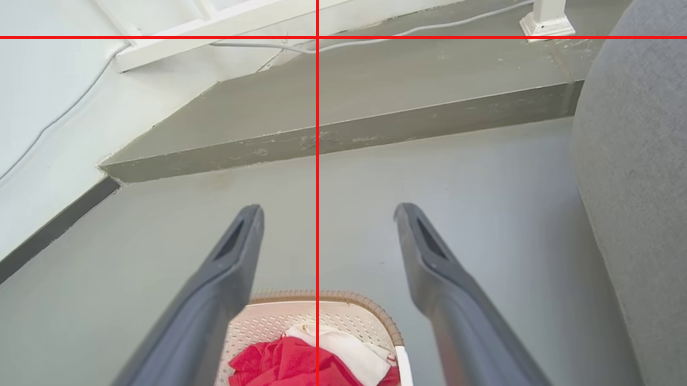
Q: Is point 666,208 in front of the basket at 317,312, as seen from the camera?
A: Yes
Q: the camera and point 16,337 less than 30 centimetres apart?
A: No
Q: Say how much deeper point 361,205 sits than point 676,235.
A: Around 35.5 centimetres
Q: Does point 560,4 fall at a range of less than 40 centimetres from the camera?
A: No
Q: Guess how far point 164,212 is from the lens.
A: Around 71.5 centimetres
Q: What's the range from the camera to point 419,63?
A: Around 64.3 centimetres
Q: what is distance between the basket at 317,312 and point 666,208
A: Around 31.3 centimetres
